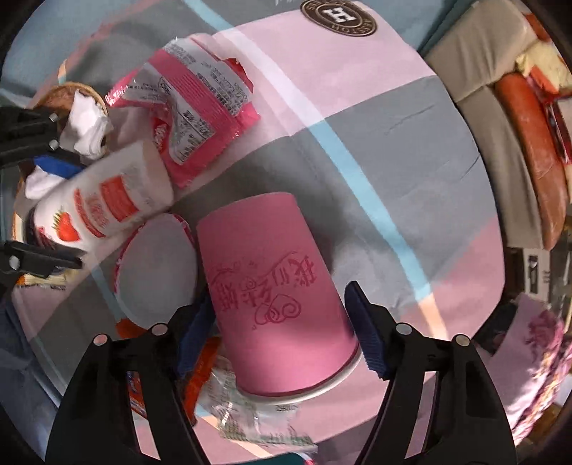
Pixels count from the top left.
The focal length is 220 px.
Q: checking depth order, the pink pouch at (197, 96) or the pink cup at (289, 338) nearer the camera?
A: the pink cup
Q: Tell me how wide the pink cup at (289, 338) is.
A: 2.2 inches
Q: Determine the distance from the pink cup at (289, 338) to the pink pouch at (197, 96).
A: 5.1 inches
